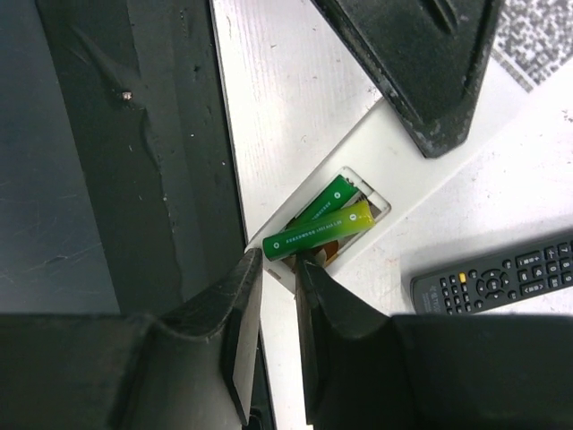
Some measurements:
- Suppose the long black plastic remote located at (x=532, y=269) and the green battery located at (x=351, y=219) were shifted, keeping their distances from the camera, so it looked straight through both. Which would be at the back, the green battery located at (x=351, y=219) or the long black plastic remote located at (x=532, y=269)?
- the long black plastic remote
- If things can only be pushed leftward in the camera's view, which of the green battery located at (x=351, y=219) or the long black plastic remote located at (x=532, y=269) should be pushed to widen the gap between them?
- the green battery
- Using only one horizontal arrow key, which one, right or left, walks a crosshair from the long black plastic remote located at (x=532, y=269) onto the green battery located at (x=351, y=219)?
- left
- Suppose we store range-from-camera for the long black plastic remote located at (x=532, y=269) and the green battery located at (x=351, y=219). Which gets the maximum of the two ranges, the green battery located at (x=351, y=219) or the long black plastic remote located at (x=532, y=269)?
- the long black plastic remote
